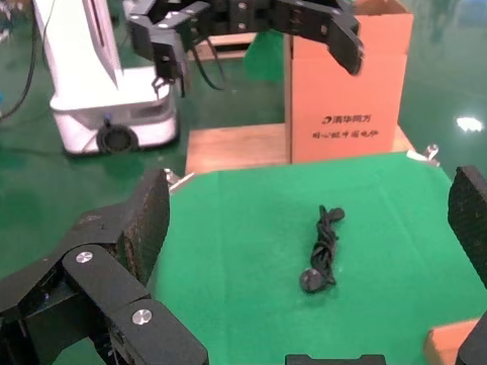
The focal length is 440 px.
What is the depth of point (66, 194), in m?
1.938
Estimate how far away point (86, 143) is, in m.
2.140
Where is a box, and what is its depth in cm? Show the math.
Position in the image: (342, 106)
Endpoints: (287, 76), (403, 76)
Span in the image = 403 - 287 = 116 px
Physical span ≈ 39.8 cm
Depth = focal length × physical span / span in the image = 440 × 39.8 / 116 = 151.0 cm
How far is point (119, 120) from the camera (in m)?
2.105
